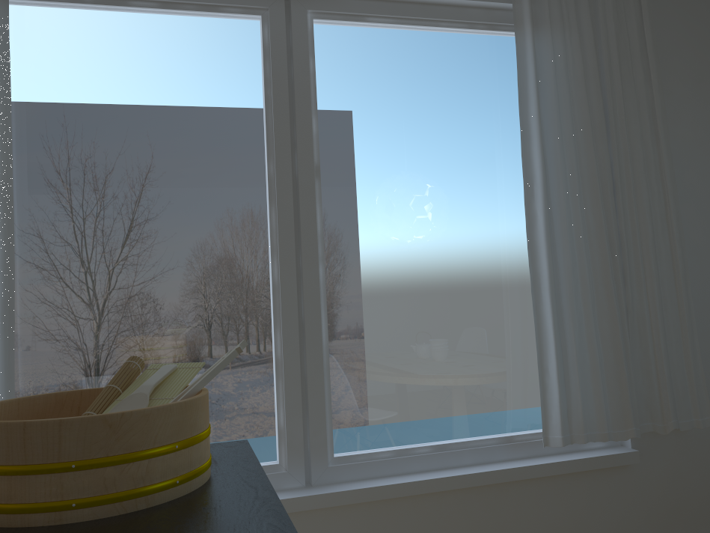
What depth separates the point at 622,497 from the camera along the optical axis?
2781mm

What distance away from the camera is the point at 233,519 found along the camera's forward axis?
0.88 metres

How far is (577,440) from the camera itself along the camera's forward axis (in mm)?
2630

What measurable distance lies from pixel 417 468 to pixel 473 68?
1685mm

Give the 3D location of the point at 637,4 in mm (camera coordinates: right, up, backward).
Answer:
(1276, 1179, -2910)

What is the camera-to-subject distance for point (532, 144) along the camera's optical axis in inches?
108

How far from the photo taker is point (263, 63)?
2583 mm

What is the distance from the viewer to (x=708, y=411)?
2.82 meters

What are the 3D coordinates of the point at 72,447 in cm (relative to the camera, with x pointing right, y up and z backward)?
(-38, -24, -92)

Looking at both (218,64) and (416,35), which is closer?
(218,64)

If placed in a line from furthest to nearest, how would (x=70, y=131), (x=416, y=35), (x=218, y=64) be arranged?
(x=416, y=35), (x=218, y=64), (x=70, y=131)

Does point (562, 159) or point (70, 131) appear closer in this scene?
point (70, 131)

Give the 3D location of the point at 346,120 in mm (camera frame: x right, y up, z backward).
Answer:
(-37, 596, -2672)

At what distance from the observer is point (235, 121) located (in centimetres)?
256

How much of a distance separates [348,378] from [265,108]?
1102 millimetres

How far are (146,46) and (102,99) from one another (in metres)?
0.27

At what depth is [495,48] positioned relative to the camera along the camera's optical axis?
9.42 feet

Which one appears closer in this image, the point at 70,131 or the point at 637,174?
the point at 70,131

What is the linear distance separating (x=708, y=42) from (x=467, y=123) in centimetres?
130

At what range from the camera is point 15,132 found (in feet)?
7.72

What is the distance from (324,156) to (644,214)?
54.7 inches

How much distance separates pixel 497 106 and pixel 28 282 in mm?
1985

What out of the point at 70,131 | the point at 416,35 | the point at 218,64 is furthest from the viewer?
the point at 416,35
